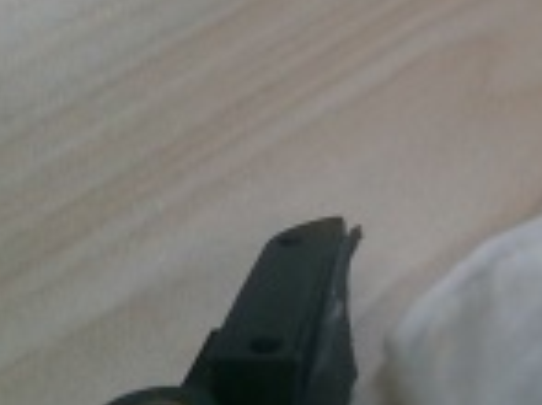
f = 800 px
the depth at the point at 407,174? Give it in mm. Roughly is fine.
approximately 130 mm
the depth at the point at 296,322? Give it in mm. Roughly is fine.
approximately 76 mm
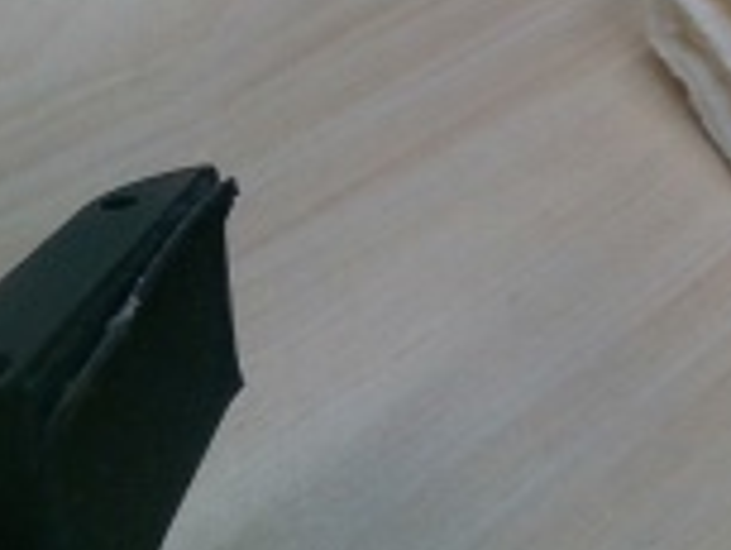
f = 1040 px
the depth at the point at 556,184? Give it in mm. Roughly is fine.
approximately 179 mm
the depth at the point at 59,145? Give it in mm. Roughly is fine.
approximately 172 mm
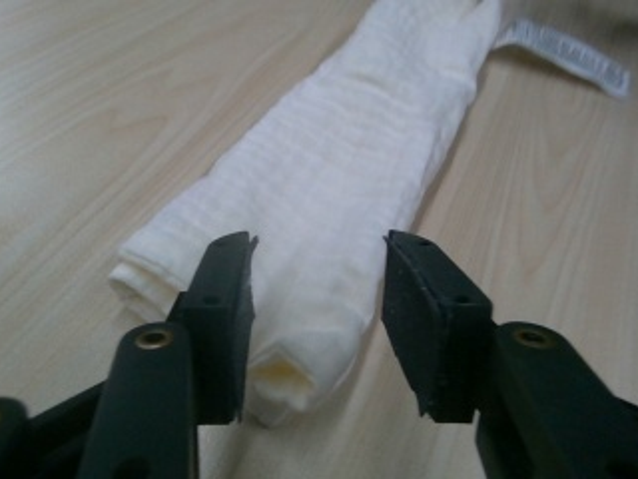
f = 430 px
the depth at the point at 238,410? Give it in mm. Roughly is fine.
approximately 76 mm
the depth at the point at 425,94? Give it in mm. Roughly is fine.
approximately 190 mm
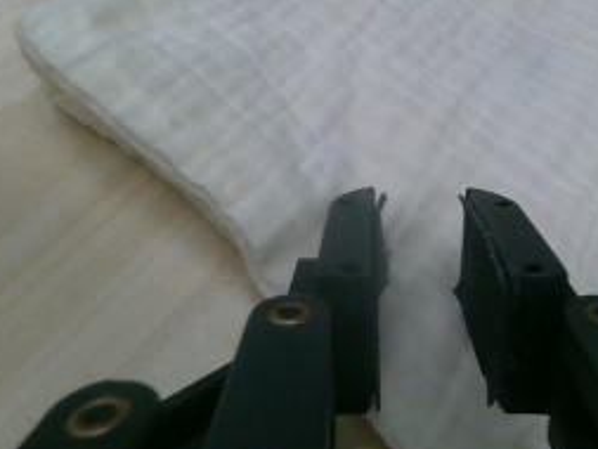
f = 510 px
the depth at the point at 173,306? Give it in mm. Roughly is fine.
approximately 111 mm
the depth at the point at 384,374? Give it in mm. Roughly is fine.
approximately 86 mm
